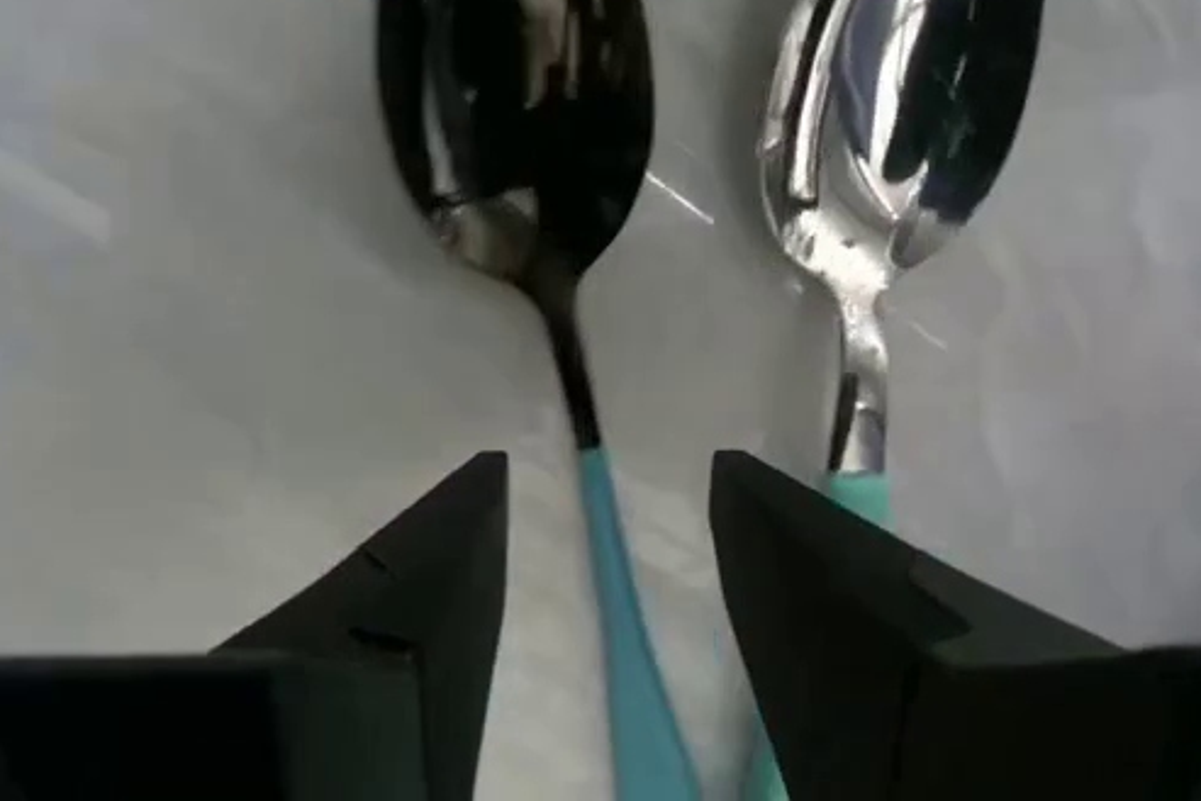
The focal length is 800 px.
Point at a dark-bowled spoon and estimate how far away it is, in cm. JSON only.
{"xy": [517, 71], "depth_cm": 9.9}
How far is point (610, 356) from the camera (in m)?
0.122
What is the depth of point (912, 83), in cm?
10.8
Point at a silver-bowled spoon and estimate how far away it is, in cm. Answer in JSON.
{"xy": [905, 71], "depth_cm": 10.7}
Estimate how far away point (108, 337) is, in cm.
11.0
